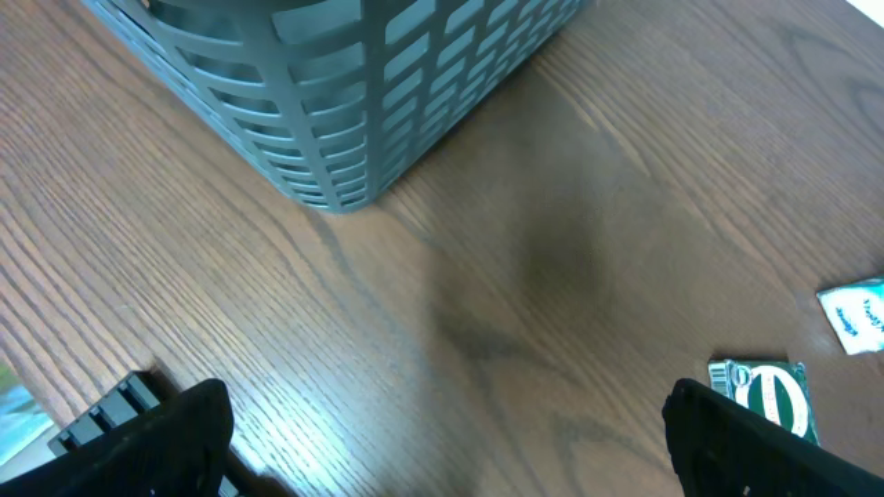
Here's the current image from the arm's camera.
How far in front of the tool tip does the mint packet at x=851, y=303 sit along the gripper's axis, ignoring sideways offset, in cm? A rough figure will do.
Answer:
23 cm
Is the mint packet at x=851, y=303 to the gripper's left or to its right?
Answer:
Right
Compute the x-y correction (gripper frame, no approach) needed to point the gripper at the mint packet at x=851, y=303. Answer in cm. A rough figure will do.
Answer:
33 cm to the right; 12 cm down
